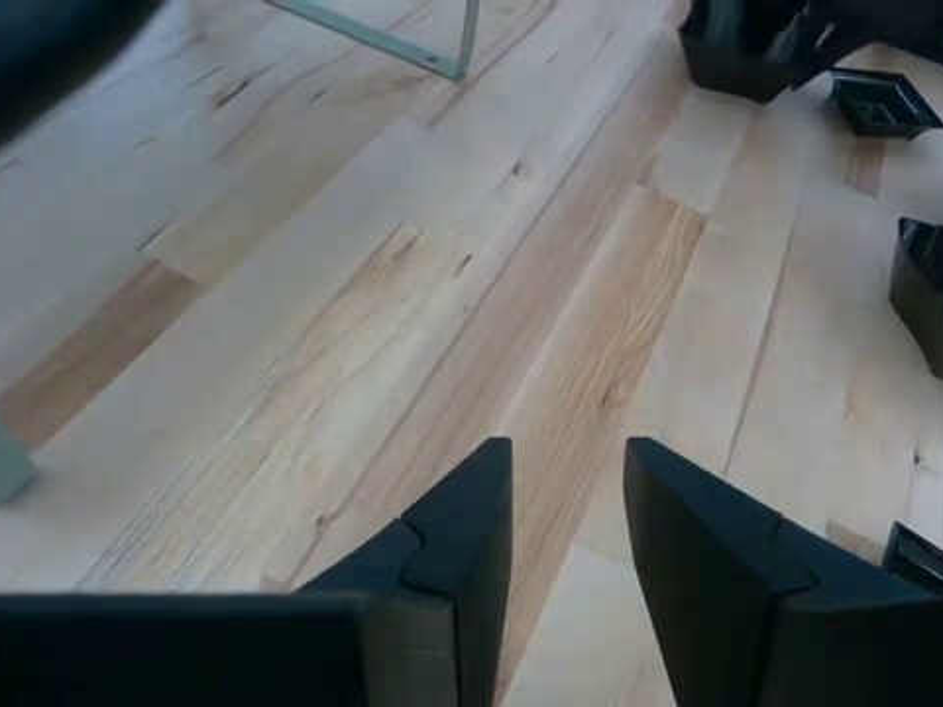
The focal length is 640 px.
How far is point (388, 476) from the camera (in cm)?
22.7
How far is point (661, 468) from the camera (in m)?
0.091
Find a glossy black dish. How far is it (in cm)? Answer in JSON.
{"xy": [885, 108], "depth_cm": 42.1}
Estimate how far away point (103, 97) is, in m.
0.318
